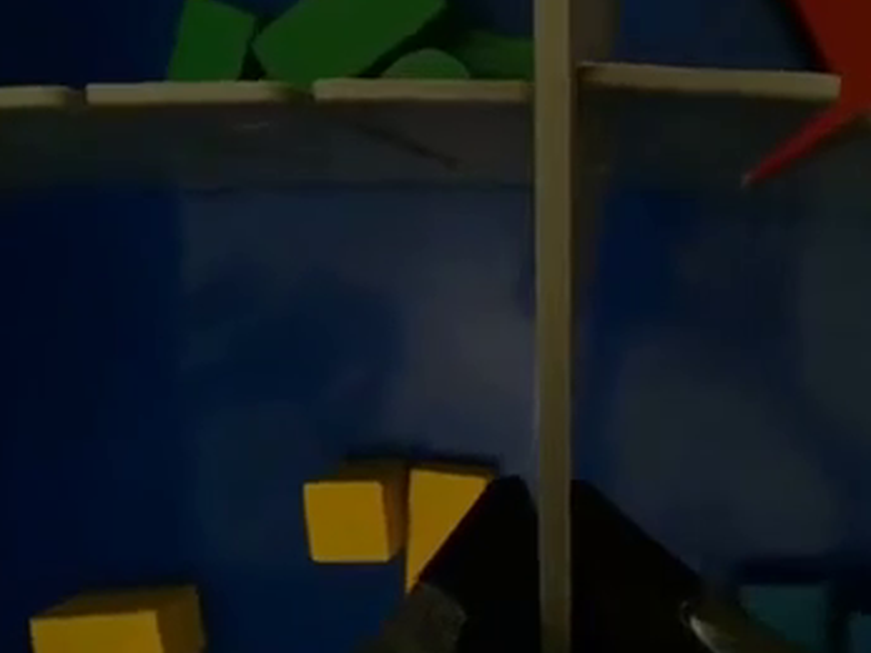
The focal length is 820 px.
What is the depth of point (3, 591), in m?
0.261
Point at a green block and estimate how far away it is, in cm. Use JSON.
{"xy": [372, 6], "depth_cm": 18.0}
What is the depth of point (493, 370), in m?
0.224
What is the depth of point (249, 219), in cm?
22.9
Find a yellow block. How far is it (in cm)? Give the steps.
Pixel: (116, 641)
Opposite edges: (34, 646), (202, 632)
Apparent size = sqrt((202 - 34)^2 + (646 - 632)^2) = 169 px
Physical size ≈ 4.6 cm
Distance = focal length * physical size / apparent size = 820 * 4.6 / 169 = 22.3 cm
